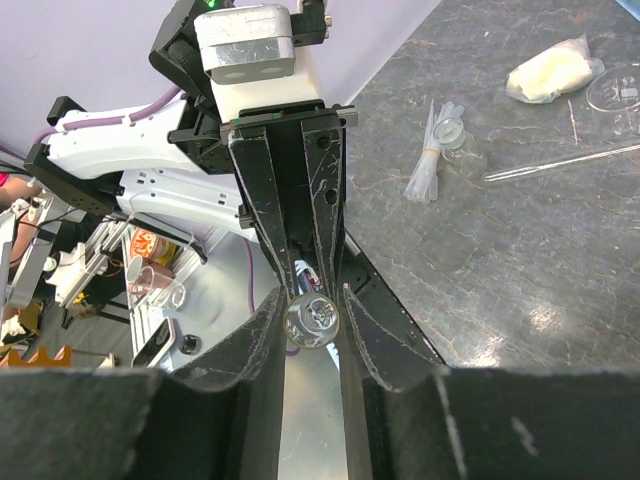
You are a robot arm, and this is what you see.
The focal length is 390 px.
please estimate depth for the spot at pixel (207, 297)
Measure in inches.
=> About 32.4 inches from the camera.
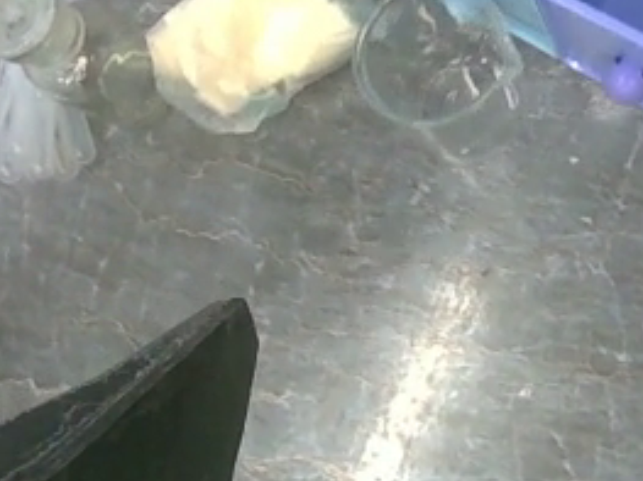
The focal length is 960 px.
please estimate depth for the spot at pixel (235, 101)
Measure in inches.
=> About 15.9 inches from the camera.
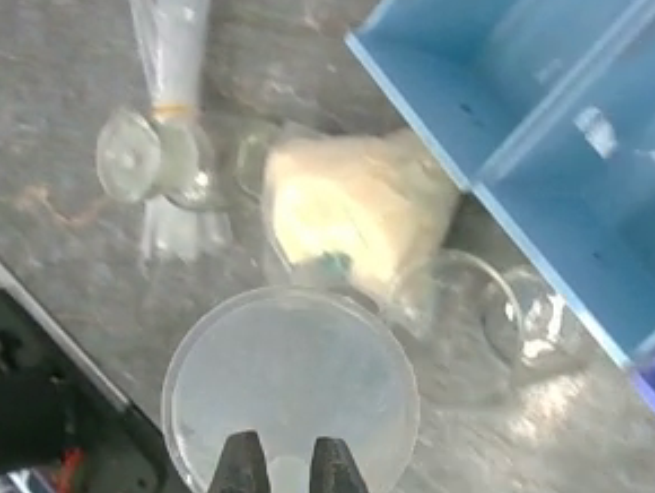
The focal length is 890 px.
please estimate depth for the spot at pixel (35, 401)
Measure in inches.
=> About 20.3 inches from the camera.
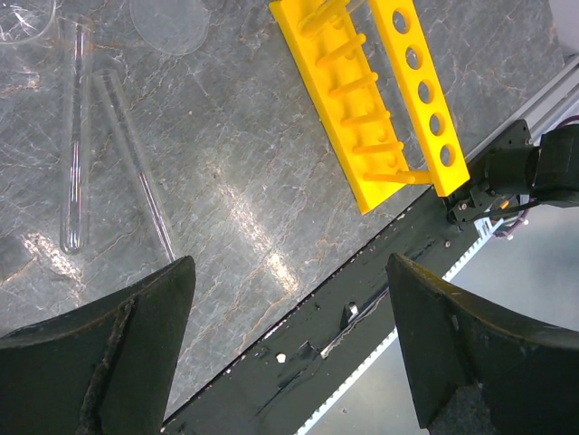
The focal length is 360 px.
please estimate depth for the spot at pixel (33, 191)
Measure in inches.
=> About 10.5 inches from the camera.
